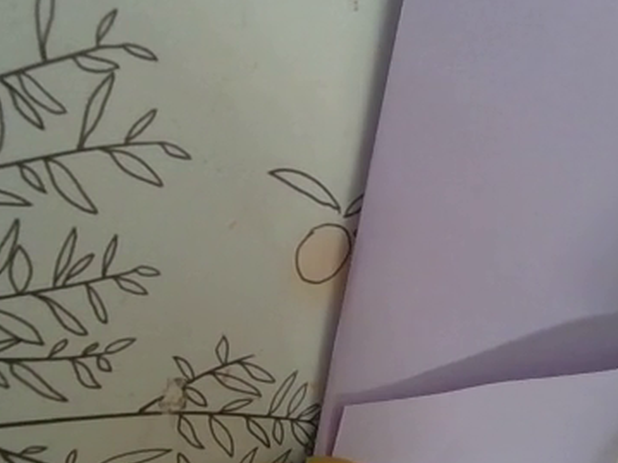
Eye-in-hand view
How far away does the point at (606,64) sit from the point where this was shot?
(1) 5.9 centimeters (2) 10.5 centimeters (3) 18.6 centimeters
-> (2) 10.5 centimeters
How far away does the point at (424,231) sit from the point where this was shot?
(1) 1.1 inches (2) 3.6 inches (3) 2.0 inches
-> (2) 3.6 inches
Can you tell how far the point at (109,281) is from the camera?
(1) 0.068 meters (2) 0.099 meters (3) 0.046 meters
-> (1) 0.068 meters
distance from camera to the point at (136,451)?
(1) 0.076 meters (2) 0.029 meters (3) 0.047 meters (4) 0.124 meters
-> (1) 0.076 meters
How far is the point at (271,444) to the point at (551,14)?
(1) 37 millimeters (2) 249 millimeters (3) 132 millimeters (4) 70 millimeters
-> (4) 70 millimeters
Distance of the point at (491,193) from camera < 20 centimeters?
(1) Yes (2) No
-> (1) Yes
